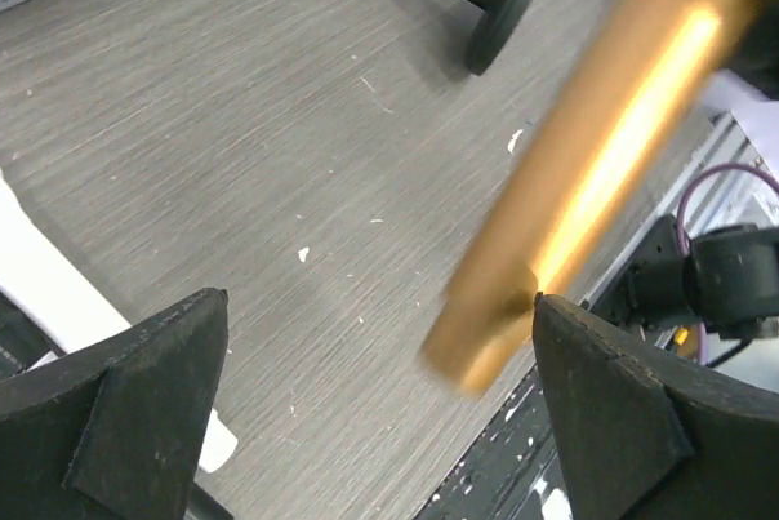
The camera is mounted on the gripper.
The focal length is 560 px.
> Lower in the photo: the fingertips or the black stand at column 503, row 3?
The fingertips are lower in the photo.
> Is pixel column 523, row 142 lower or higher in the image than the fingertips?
In the image, pixel column 523, row 142 appears higher than the fingertips.
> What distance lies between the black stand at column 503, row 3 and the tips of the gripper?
The Euclidean distance from the gripper fingertips to the black stand at column 503, row 3 is 0.348 m.
